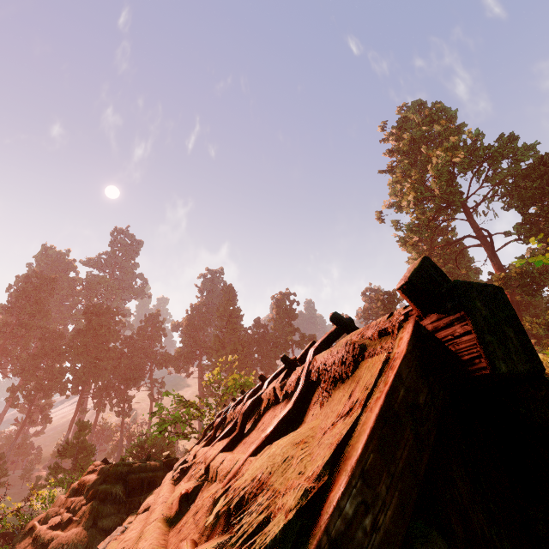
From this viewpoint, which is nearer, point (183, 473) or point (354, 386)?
point (354, 386)

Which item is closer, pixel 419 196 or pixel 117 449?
pixel 419 196

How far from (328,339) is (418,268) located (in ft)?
4.99

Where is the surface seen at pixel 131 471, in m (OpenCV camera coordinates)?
(-6.48, 8.93, 12.45)

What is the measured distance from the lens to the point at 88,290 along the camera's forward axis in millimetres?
70750

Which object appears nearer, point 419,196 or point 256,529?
point 256,529

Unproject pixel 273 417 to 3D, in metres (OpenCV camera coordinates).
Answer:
(-0.02, 1.80, 3.46)

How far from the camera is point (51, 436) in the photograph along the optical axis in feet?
250

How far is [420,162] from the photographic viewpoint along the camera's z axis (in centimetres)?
3825

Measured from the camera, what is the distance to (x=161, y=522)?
3.58 m

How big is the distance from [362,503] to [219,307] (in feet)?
223

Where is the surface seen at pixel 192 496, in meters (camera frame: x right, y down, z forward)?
(-1.19, 3.22, 3.99)

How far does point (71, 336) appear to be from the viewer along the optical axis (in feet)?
165

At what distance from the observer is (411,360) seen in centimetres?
172

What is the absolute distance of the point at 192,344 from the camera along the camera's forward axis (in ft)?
195

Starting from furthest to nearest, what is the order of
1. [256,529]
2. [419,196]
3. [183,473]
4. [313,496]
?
[419,196] > [183,473] > [313,496] > [256,529]

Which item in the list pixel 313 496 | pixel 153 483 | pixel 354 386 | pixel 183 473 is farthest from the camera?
pixel 153 483

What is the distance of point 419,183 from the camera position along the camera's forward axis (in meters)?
42.4

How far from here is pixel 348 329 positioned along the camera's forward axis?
3176 mm

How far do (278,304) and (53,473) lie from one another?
44105mm

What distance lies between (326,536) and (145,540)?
3258mm

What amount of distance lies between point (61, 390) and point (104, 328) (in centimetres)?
1185

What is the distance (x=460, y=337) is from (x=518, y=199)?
36736 millimetres
